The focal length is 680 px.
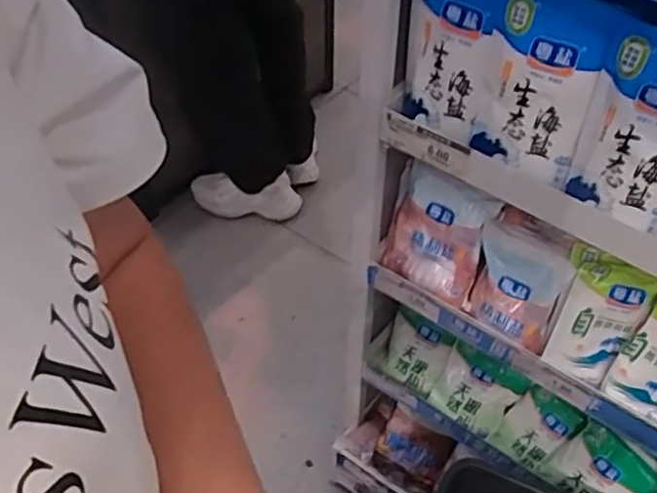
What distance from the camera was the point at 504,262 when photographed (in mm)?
785

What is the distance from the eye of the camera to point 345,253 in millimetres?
1705

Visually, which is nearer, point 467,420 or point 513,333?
point 513,333

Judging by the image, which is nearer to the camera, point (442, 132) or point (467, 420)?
point (442, 132)

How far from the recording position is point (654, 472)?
2.680 ft

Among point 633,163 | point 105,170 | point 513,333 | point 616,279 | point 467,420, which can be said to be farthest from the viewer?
point 467,420

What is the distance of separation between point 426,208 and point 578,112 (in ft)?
0.839

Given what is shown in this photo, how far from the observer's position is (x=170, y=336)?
0.350 metres

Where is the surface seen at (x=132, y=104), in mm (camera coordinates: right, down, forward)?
(-82, -58, 302)

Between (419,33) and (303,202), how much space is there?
1133 mm

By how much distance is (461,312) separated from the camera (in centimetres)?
82.2

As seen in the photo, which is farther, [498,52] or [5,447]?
[498,52]

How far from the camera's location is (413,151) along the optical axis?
28.47 inches

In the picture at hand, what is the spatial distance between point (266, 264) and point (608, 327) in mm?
1066

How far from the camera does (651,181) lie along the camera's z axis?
22.76 inches

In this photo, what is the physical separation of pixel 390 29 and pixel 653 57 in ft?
0.811

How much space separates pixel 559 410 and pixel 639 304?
0.898ft

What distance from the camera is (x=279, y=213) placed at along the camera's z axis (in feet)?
5.745

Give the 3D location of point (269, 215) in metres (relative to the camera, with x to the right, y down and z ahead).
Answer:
(-0.142, -0.070, 1.752)

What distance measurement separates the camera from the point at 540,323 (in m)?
0.763

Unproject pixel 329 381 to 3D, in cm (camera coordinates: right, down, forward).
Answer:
(0.6, 29.7, 144.9)

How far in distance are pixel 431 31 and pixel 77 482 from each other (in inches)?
21.71

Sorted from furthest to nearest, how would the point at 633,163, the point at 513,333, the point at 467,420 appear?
the point at 467,420
the point at 513,333
the point at 633,163
